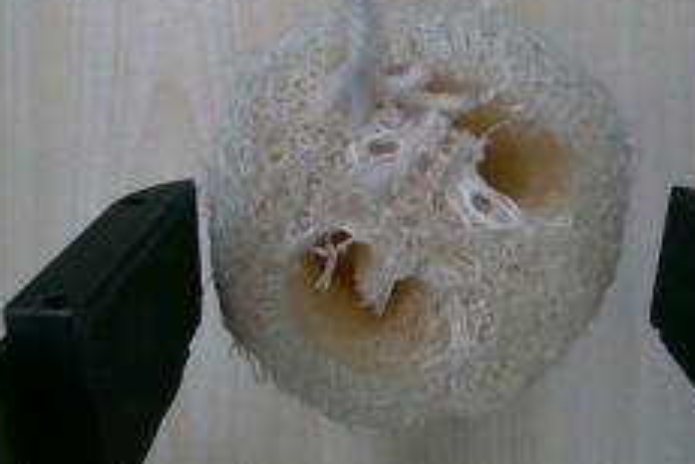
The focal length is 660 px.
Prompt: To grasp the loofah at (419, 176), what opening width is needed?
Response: 5.9 cm

